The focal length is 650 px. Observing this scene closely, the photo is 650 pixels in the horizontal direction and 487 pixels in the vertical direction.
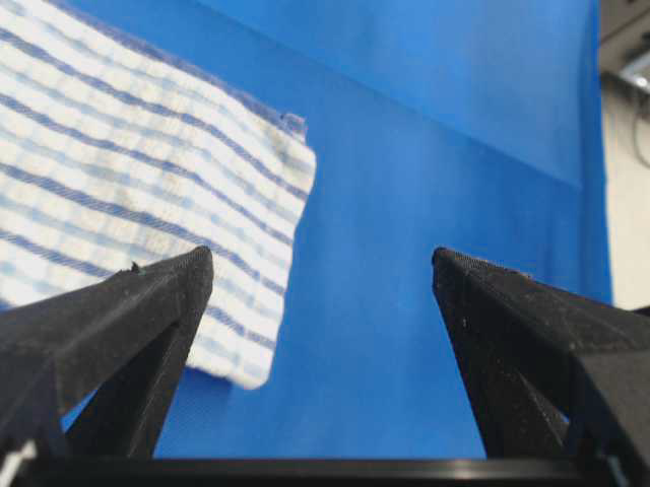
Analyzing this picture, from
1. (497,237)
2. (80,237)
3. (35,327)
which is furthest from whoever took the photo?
(497,237)

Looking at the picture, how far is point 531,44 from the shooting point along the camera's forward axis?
475mm

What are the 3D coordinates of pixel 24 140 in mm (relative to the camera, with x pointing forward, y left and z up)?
(277, 124, 43)

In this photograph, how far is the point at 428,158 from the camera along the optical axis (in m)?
0.39

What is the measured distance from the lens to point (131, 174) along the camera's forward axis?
291 millimetres

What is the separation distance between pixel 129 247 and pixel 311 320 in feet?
0.30

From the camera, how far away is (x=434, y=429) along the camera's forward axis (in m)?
0.33

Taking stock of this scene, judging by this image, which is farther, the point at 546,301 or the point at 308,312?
the point at 308,312

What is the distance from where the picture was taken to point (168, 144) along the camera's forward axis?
11.98 inches

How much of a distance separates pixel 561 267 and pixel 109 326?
0.37 m

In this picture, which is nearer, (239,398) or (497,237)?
(239,398)

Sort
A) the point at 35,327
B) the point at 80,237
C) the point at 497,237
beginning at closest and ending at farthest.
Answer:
the point at 35,327 < the point at 80,237 < the point at 497,237

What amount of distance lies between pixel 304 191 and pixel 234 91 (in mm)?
62

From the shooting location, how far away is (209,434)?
0.894ft

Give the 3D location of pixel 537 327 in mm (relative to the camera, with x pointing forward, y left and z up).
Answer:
(103, -36, -14)

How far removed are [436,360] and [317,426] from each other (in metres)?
0.08

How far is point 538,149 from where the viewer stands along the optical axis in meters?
0.44

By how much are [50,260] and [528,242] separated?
0.934 feet

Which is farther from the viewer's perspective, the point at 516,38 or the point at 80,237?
the point at 516,38

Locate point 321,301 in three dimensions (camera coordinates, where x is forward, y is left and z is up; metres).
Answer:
(0.318, -0.004, -0.031)

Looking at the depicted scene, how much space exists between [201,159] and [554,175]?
256 millimetres

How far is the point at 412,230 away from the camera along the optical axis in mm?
360

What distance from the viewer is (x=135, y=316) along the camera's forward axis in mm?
117
